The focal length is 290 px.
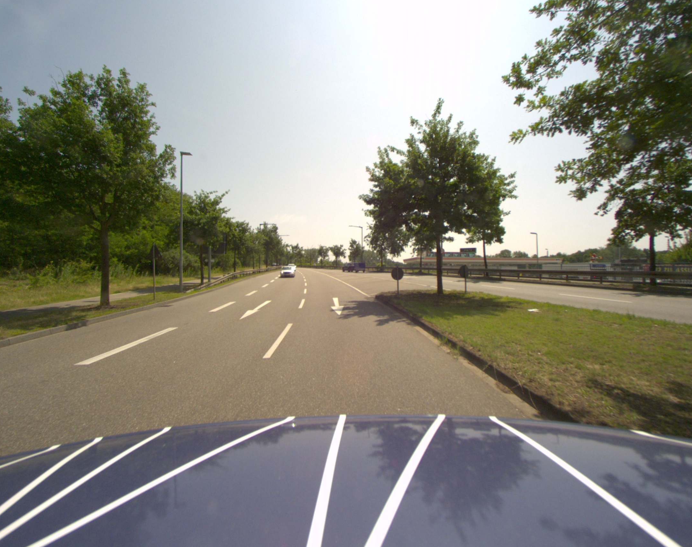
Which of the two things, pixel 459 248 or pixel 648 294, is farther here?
pixel 459 248

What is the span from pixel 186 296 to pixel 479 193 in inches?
623

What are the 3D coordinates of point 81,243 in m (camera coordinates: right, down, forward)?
(-19.87, -2.25, 21.69)

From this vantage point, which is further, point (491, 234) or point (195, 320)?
point (491, 234)

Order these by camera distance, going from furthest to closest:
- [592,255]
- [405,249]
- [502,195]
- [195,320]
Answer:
[592,255], [405,249], [502,195], [195,320]

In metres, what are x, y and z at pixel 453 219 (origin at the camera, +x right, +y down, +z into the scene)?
(3.95, -1.98, 10.81)

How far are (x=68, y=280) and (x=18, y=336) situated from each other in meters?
17.0

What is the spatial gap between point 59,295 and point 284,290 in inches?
460

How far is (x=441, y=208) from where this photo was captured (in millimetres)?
12118

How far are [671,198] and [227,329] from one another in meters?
19.0

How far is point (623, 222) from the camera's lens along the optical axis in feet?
50.6

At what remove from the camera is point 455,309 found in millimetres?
9942

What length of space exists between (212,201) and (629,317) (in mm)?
24170

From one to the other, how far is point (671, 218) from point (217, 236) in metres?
27.5

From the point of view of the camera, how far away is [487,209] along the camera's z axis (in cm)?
1021

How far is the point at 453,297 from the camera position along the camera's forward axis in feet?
41.1

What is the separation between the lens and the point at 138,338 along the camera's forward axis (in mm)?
7717

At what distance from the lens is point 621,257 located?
88.9ft

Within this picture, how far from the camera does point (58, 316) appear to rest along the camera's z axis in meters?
10.4

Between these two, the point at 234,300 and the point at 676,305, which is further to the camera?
the point at 234,300

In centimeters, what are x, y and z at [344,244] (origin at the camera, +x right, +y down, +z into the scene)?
(-56, -716, 7210)

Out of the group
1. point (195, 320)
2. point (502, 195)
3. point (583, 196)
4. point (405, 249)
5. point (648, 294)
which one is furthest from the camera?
point (405, 249)

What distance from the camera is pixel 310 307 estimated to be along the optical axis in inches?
479
